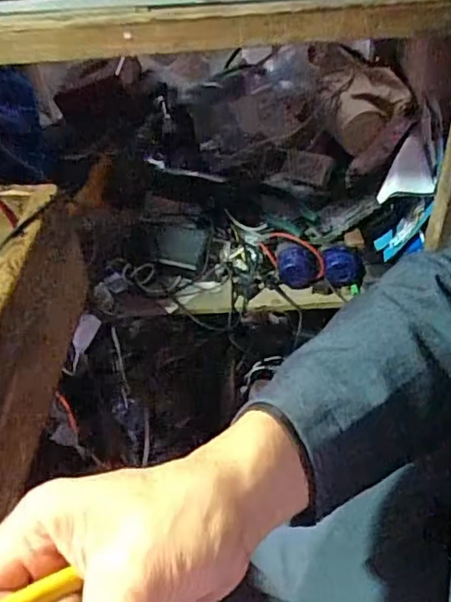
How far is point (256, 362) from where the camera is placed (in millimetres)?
945

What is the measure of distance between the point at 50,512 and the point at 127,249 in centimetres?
60.4

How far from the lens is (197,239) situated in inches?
33.04

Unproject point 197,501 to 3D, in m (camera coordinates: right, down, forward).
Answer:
(-0.012, 0.083, 0.250)

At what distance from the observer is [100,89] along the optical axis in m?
0.93

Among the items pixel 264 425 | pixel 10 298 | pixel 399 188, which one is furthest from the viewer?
pixel 399 188

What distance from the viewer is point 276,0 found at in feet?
1.66

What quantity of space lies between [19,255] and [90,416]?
63.6 cm

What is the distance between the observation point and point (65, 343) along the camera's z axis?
1.603ft

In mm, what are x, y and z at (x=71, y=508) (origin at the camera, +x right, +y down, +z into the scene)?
(-62, 84, 244)

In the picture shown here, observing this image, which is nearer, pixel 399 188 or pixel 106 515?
pixel 106 515

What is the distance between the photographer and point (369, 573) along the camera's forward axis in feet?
1.39

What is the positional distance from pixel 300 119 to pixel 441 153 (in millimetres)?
258

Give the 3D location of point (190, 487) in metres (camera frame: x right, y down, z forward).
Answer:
(-0.015, 0.078, 0.255)

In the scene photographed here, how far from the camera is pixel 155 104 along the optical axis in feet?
3.09

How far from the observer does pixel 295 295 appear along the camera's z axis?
803 millimetres

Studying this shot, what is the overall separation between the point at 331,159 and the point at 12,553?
703mm

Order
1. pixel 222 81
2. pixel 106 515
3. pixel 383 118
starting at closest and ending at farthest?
pixel 106 515 < pixel 383 118 < pixel 222 81

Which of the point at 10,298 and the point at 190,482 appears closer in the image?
the point at 190,482

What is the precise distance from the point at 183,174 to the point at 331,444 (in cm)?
60.9

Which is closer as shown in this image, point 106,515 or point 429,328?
point 106,515

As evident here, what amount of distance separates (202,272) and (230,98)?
300mm

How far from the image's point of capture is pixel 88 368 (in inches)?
38.84
